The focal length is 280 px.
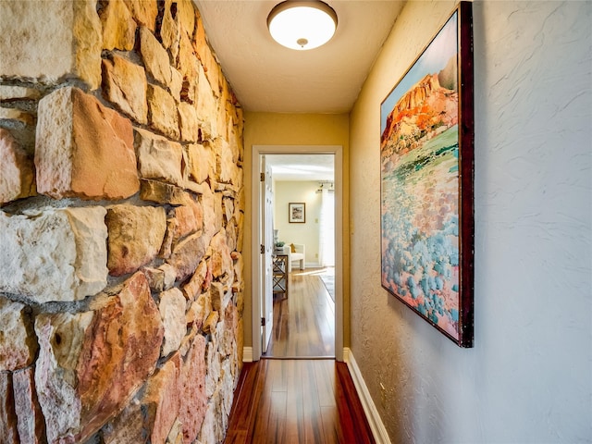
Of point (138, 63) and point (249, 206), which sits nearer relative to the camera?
point (138, 63)

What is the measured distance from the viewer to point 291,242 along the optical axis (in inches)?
317

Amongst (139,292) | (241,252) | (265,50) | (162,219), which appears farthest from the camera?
(241,252)

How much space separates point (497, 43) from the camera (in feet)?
2.40

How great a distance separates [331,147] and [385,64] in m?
1.10

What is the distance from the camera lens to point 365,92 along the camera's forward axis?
201 cm

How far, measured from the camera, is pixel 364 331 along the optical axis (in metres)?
2.09

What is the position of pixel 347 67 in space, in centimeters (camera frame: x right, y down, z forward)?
(34, -102, 183)

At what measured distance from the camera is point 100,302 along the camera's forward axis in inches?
25.8

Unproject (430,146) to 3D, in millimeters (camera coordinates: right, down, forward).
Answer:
(488, -273, 1011)

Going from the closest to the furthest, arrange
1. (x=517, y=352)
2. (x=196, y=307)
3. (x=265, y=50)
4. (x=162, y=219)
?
(x=517, y=352)
(x=162, y=219)
(x=196, y=307)
(x=265, y=50)

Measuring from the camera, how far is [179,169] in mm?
1094

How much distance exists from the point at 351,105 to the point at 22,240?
94.4 inches

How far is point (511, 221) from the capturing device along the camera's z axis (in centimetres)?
68

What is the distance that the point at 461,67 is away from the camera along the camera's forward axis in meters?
0.83

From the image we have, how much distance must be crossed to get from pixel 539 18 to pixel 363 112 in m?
1.53

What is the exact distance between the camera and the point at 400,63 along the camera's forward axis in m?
1.35

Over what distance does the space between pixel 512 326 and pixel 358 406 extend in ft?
5.69

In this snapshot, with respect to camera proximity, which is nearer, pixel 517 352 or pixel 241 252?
pixel 517 352

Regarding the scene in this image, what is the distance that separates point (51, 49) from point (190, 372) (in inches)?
46.2

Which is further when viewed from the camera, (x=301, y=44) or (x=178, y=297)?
(x=301, y=44)

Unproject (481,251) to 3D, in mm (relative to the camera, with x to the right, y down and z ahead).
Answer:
(523, 82, 786)
